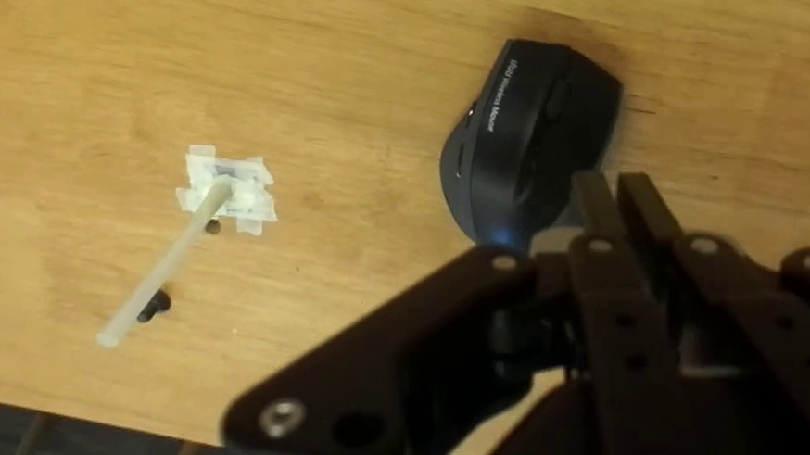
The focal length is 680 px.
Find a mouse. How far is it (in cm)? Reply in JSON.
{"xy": [533, 138], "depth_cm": 26.8}
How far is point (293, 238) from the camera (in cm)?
33.3
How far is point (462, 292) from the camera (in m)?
0.111
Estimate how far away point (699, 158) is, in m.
0.302
